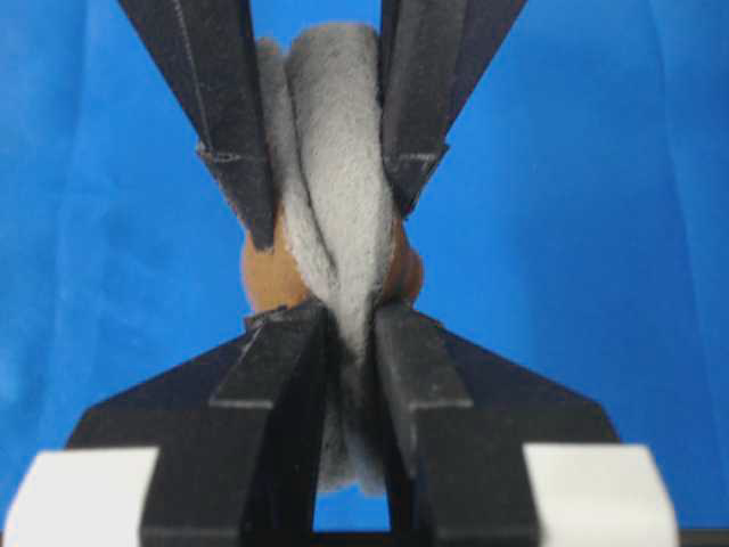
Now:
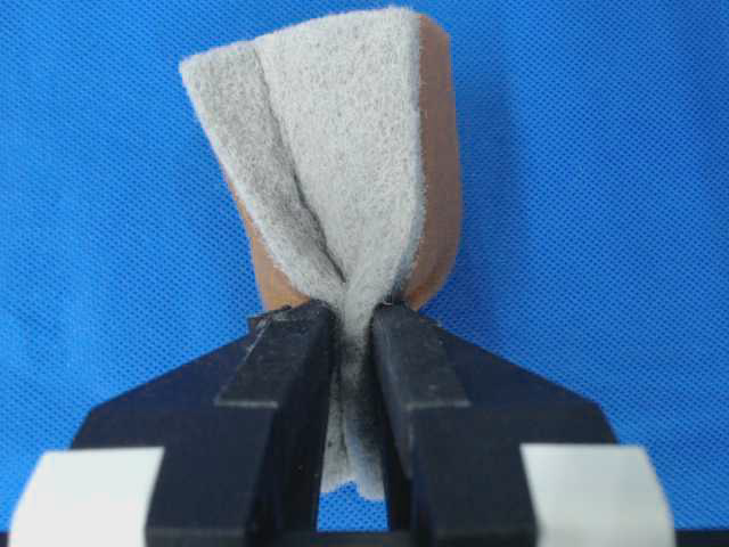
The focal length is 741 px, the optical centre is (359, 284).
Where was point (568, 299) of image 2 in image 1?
hidden
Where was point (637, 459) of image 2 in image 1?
on the gripper
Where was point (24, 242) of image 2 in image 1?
hidden
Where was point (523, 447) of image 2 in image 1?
on the gripper
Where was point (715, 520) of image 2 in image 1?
out of view
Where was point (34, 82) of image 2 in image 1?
hidden
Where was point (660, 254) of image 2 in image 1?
hidden
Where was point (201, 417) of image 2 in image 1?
on the gripper
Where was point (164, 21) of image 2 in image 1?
hidden
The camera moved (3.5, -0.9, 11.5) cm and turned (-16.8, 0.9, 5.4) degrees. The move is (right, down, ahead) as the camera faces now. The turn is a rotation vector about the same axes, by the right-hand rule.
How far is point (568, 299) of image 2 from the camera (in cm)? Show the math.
Match in image 1: hidden, so can't triangulate
Depth by eye ≈ 19.4 cm
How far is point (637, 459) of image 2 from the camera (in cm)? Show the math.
Match in image 1: it moves with the camera, so can't triangulate
Depth by eye ≈ 7.2 cm
